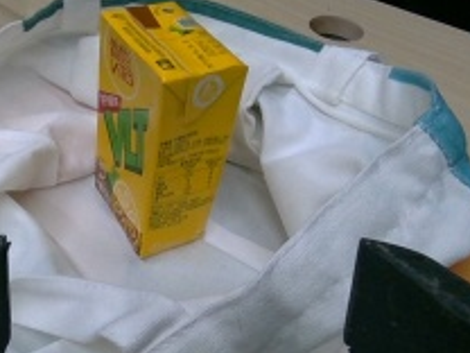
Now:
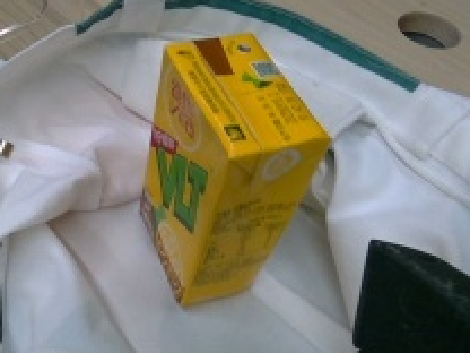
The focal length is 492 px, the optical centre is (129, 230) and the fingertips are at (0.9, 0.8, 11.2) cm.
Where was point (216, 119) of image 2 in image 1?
[148, 56]
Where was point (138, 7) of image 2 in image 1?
[77, 7]
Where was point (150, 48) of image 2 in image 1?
[90, 43]
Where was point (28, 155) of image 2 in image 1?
out of view
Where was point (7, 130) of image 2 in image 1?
out of view
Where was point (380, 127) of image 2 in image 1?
[298, 86]
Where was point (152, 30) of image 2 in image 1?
[92, 28]
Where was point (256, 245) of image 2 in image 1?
[200, 184]
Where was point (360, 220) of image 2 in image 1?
[290, 159]
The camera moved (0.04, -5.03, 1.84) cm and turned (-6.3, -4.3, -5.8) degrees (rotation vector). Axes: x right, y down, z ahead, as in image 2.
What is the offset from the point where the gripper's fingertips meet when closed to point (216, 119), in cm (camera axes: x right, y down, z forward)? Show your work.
In image 1: (148, 56)
Lens distortion: small
Corrected for the turn = (148, 56) rotated by (6.3, 4.3, 5.8) degrees = (208, -4)
Disparity in y = -4 − 119 = -123 px
Pixels from centre = -4 − 230 = -234 px
Depth = (focal length × move down − pixels from centre × move ahead) ÷ disparity = (492 × (-5.03) − (-234) × 1.84) ÷ (-123) = (-2474.76 − (-430.56)) ÷ (-123) = -2044.2 ÷ (-123) = 16.6 cm
Right of the camera = (x − centre x) × depth ÷ focal length = (216 − 129) × 16.6 ÷ 492 = 2.9 cm
Down from the camera = (y − centre y) × depth ÷ focal length = (119 − 230) × 16.6 ÷ 492 = -3.7 cm
From the fingertips = (right, down, depth) − fingertips = (2.9, -3.7, 16.6) − (0.9, 0.8, 11.2) = (2.0, -4.5, 5.4) cm
Between the fingers? no
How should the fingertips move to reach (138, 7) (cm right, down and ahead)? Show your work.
In image 1: (77, 7)
Lens distortion: small
Corrected for the turn = (77, 7) rotated by (6.3, 4.3, 5.8) degrees = (139, -63)
Disparity in y = -63 − 7 = -70 px
Pixels from centre = -63 − 230 = -293 px
Depth = (focal length × move down − pixels from centre × move ahead) ÷ disparity = (492 × (-5.03) − (-293) × 1.84) ÷ (-70) = (-2474.76 − (-539.12)) ÷ (-70) = -1935.64 ÷ (-70) = 27.7 cm
Right of the camera = (x − centre x) × depth ÷ focal length = (138 − 129) × 27.7 ÷ 492 = 0.5 cm
Down from the camera = (y − centre y) × depth ÷ focal length = (7 − 230) × 27.7 ÷ 492 = -12.6 cm
From the fingertips = (right, down, depth) − fingertips = (0.5, -12.6, 27.7) − (0.9, 0.8, 11.2) = (-0.4, -13.4, 16.5) cm
Between the fingers? no
